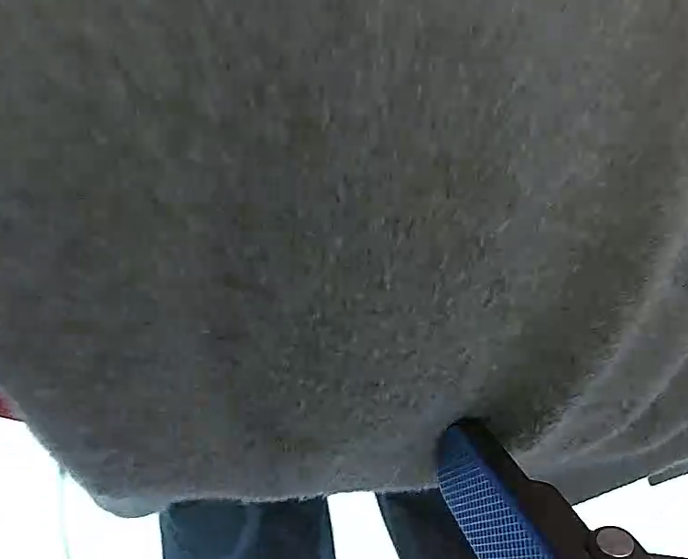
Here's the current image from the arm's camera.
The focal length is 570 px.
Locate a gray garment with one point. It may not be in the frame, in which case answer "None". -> (x=333, y=71)
